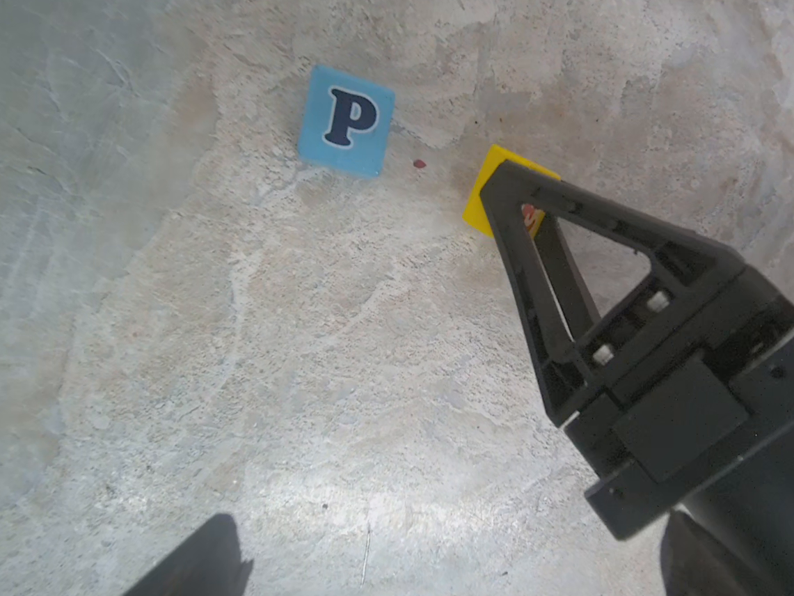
(1) Would the gripper have to move left or right to meet the block at [350, 106]?
Solution: I'd say left.
(2) How far is it, along the gripper's heading, from the fingertips to the block at [350, 106]?
Solution: 9.9 cm ahead.
